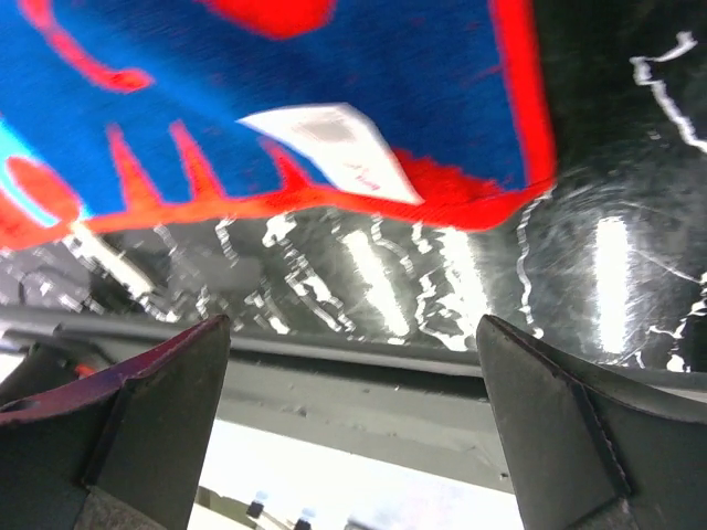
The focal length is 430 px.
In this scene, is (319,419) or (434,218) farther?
(319,419)

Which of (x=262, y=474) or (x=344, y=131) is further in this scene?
(x=262, y=474)

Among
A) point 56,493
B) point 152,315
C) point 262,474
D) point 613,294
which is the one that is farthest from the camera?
point 262,474

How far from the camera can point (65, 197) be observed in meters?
0.233

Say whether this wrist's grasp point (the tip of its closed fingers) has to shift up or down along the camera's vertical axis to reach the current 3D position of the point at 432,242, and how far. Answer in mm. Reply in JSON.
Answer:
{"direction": "up", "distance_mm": 29}

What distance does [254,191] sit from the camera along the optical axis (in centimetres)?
17.2

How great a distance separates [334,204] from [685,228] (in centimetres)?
11.1

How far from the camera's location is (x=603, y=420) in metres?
0.074

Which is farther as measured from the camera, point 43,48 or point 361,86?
point 43,48

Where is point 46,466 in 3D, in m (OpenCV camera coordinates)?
(-0.044, 0.028, 0.061)

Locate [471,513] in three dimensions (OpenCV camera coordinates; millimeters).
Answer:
(97, 209, 366)

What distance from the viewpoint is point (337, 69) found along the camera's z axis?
12.2cm

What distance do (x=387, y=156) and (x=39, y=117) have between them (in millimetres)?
163

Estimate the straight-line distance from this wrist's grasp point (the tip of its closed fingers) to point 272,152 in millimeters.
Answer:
68

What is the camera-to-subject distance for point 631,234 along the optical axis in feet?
0.420

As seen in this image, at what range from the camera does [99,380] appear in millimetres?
89

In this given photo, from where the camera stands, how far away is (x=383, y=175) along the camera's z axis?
0.142 meters

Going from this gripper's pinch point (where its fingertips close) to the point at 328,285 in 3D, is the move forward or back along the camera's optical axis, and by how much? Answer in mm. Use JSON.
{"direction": "forward", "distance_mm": 56}

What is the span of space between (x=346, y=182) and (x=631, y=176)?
8.6 cm

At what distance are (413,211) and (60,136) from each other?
0.167 m

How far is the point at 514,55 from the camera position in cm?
10.4

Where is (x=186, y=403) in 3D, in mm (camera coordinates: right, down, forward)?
(-44, 34, 110)

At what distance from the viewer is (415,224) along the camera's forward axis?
15.8 cm

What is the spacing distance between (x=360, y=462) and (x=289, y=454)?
10.3 centimetres

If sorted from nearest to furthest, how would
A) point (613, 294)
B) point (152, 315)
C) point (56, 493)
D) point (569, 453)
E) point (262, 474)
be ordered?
point (56, 493)
point (569, 453)
point (613, 294)
point (152, 315)
point (262, 474)

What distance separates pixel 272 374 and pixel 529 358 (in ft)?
0.764

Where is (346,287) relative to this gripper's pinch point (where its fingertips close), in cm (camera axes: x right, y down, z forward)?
(-0.4, -1.1, 5.1)
